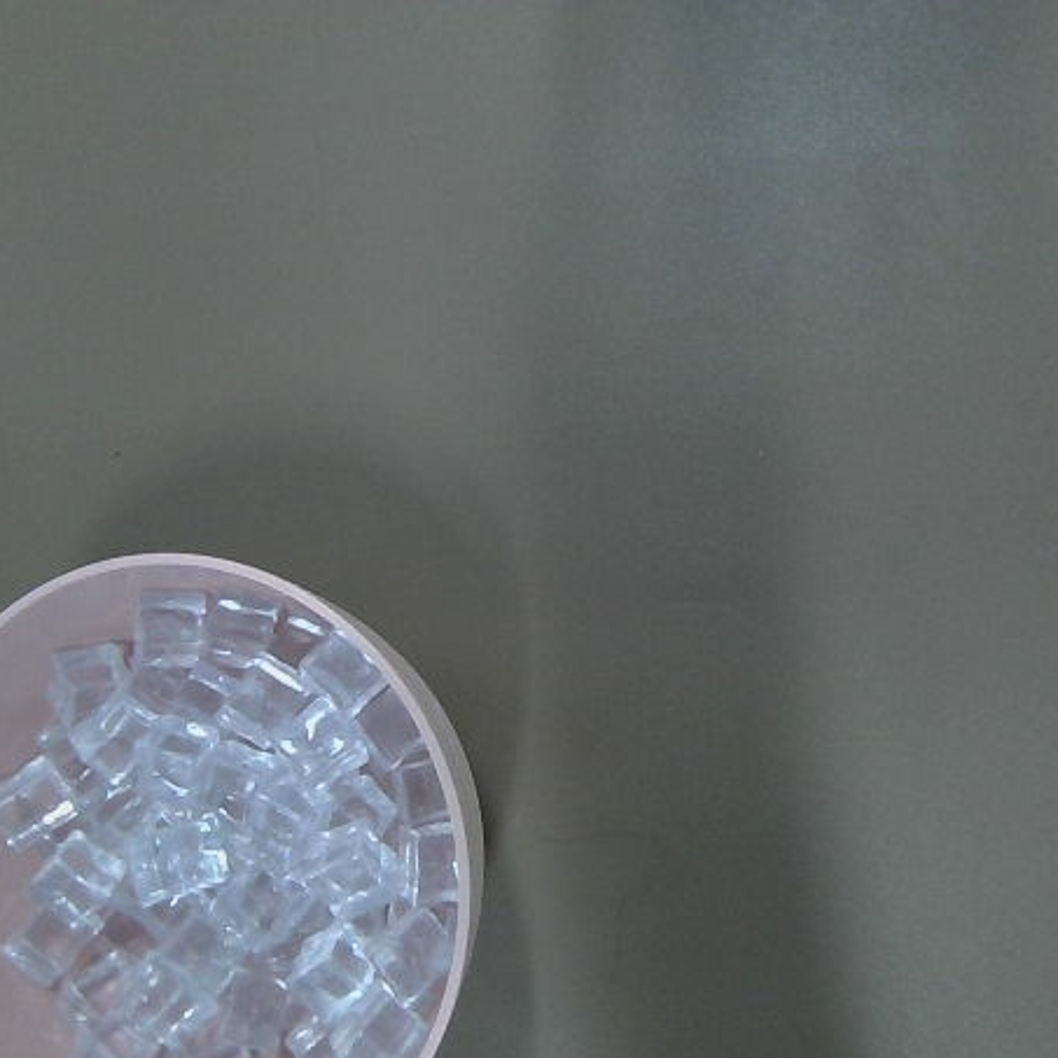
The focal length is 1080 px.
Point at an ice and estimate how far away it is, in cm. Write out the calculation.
Pixel: (26, 806)
Edge pixels: (0, 831), (63, 779)
Size in pixels = √((63 − 0)² + (831 − 779)²) = 82 px
Actual size ≈ 2.7 cm
Distance from the camera = focal length × actual size / size in pixels = 1080 × 2.7 / 82 = 35.6 cm
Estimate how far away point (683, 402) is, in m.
0.399
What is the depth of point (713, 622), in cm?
39.4
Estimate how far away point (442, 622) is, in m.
0.416
